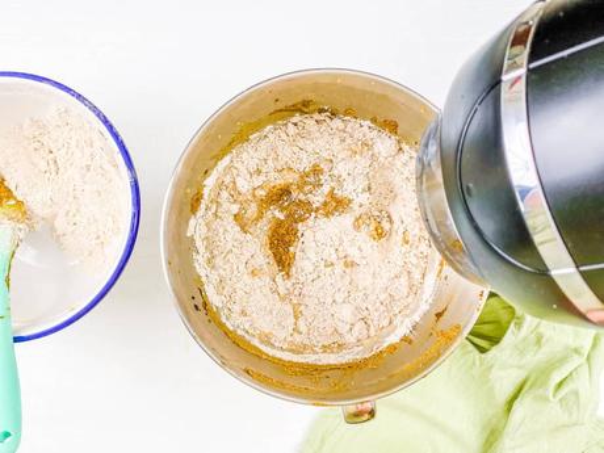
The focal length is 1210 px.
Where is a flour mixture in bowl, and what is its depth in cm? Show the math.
Pixel: (315, 239)
Opposite edges: (294, 116), (336, 363)
Span in the image = sqrt((336 - 294)**2 + (363 - 116)**2) = 251 px
Actual span ~ 16.9 cm
Distance from the camera = focal length * actual span / span in the image = 1210 * 16.9 / 251 = 81.5 cm
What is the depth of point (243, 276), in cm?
80.8
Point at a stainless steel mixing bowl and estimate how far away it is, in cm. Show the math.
Pixel: (248, 359)
Opposite edges: (259, 86), (364, 419)
Span in the image = sqrt((364 - 259)**2 + (419 - 86)**2) = 349 px
Actual span ~ 22.8 cm
Distance from the camera = focal length * actual span / span in the image = 1210 * 22.8 / 349 = 79.0 cm
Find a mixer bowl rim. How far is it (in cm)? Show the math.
Pixel: (166, 251)
Opposite edges: (242, 91), (342, 403)
Span in the image = sqrt((342 - 242)**2 + (403 - 91)**2) = 328 px
Actual span ~ 20.8 cm
Distance from the camera = focal length * actual span / span in the image = 1210 * 20.8 / 328 = 76.7 cm
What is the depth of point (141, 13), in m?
0.83
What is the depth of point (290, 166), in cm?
81.7
